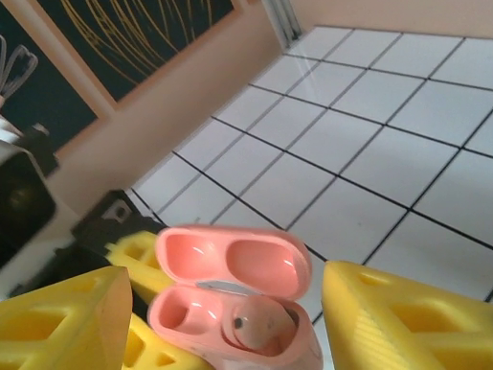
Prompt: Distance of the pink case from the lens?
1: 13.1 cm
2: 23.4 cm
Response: 1: 13.1 cm

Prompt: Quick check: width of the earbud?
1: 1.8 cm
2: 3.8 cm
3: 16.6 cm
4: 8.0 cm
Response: 1: 1.8 cm

